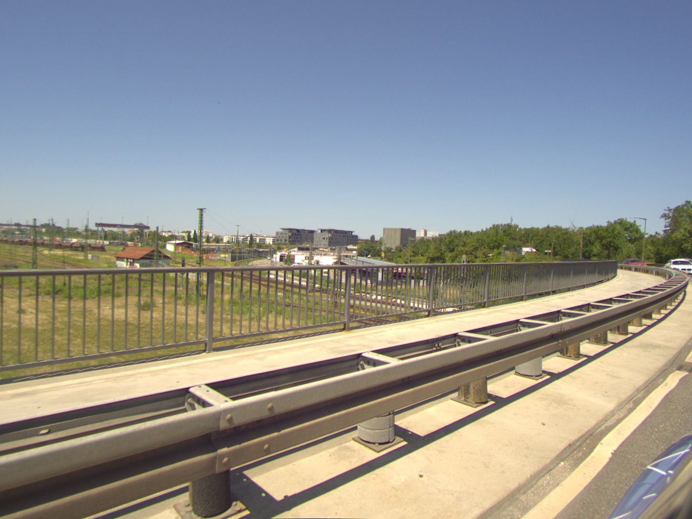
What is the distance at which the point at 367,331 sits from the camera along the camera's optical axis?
47049 millimetres

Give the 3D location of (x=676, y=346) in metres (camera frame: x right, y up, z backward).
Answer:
(5.17, -1.31, -7.15)

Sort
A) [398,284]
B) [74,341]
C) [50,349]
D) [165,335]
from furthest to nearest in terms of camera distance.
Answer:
[165,335] > [74,341] > [50,349] > [398,284]

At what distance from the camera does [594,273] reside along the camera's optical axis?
59.5ft

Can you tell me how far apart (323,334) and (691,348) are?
39346 mm

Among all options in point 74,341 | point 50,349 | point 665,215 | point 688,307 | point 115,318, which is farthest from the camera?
point 665,215

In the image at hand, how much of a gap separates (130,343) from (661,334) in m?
39.4

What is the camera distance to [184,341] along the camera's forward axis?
39.2 m

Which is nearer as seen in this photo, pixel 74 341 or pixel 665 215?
pixel 74 341

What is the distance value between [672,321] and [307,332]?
3861cm

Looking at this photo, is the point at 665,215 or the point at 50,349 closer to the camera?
the point at 50,349

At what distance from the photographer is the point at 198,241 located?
65.1 meters

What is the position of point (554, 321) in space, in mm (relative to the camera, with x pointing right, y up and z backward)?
(2724, -781, -5863)

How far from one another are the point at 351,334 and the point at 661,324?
126ft

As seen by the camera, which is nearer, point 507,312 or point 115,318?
point 507,312

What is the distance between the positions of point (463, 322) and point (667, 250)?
258 ft

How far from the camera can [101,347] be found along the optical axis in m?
36.0

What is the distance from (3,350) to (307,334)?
2656 centimetres

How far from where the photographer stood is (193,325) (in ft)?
154

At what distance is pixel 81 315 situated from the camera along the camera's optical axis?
49.6 meters

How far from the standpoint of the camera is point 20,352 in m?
32.7

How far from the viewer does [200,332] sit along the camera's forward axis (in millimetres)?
43319

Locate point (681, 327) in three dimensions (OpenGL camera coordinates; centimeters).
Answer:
(651, -127, -887)
